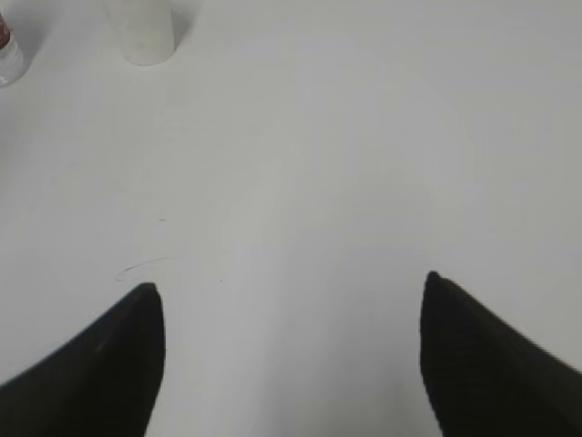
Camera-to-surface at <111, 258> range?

363 mm

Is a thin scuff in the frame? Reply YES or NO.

YES

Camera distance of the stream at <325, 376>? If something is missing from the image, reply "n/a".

n/a

